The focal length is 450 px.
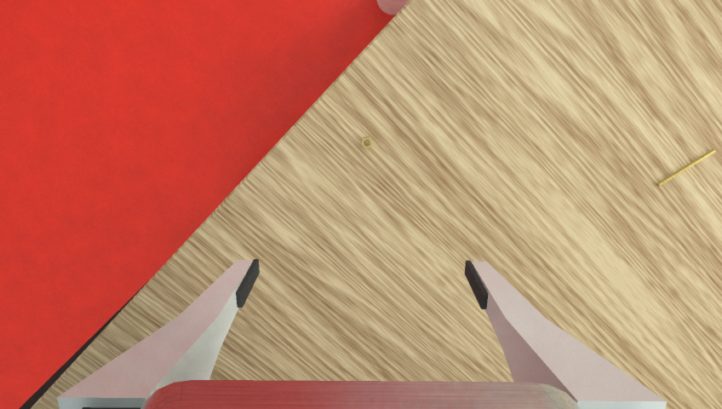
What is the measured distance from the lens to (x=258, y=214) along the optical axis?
1.465 ft

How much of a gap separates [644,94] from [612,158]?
0.063 m

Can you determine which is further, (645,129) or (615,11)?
(645,129)

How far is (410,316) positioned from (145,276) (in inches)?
47.81

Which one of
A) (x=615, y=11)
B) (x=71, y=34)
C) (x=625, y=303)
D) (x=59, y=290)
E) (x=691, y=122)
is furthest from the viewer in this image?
(x=59, y=290)

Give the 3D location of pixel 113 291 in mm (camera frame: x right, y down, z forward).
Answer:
(-798, 282, 1450)

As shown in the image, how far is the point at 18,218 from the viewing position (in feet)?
4.526

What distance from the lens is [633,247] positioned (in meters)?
0.455

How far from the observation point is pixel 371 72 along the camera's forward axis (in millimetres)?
407

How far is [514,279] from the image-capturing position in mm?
466

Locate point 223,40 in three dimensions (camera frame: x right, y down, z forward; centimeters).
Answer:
(-37.6, -44.8, 122.9)

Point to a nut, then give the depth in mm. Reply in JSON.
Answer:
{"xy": [365, 146], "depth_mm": 421}

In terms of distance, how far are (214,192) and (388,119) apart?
1044mm

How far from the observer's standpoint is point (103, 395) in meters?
0.078

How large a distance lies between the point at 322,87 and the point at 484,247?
92.0 centimetres

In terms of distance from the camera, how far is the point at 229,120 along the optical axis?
129.1 cm

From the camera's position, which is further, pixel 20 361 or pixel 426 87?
pixel 20 361

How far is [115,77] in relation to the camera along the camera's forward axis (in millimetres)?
1258
